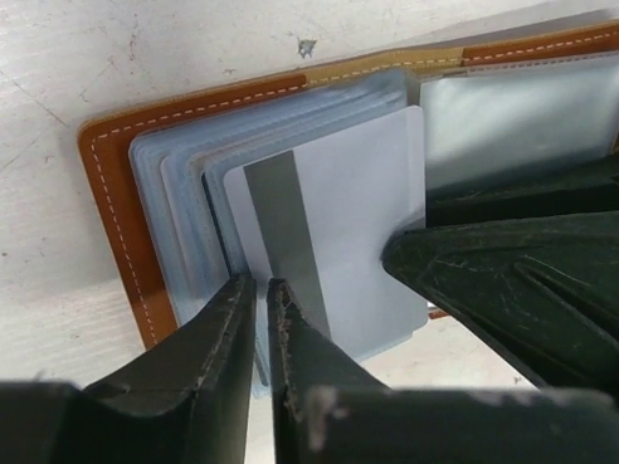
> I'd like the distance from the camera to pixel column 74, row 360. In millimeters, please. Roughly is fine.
Roughly 163 millimetres.
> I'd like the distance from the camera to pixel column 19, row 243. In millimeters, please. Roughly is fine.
Roughly 135 millimetres.
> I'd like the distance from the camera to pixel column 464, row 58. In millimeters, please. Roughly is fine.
Roughly 154 millimetres.
